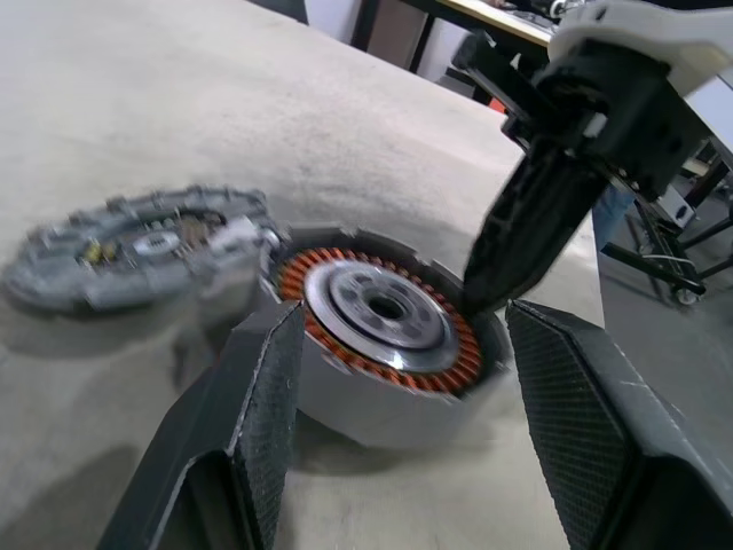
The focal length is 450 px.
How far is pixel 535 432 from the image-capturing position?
8.9 cm

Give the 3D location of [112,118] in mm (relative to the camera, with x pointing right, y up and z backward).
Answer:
(-150, 93, -263)

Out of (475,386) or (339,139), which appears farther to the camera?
(339,139)

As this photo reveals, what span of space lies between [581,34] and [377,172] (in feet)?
0.572

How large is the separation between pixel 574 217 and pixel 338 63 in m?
0.408

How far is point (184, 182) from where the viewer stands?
236 mm

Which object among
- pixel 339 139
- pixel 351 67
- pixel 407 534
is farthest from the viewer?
pixel 351 67

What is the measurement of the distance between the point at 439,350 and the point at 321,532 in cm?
6.6

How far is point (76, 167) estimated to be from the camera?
0.714ft

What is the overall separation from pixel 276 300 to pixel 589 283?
21.8 cm

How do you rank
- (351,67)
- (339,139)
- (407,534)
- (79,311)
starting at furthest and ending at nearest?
(351,67)
(339,139)
(79,311)
(407,534)

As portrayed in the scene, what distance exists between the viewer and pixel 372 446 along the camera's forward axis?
0.147 m

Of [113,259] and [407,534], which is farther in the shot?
[113,259]

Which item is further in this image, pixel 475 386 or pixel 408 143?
pixel 408 143

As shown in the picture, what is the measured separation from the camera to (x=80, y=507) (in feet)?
0.367

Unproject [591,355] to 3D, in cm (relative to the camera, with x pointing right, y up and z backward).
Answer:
(3.5, -1.3, -7.1)

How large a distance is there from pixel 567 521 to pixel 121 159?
0.819ft

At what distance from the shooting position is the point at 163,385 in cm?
14.4

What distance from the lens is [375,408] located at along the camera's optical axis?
5.24 inches

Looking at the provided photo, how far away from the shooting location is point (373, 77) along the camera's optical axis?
0.493 meters

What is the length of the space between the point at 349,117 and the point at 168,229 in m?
0.238

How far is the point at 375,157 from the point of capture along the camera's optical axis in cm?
33.3

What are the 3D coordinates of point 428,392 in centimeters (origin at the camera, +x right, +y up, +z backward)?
(1.8, -3.5, -13.7)
